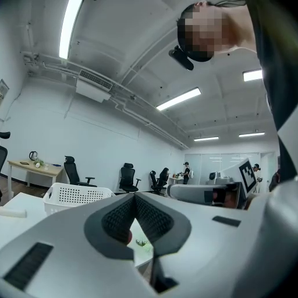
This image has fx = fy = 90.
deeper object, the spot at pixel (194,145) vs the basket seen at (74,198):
The spot at pixel (194,145).
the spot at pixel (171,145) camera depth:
5.13m.
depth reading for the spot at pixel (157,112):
3.75m.
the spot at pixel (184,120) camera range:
4.34m.
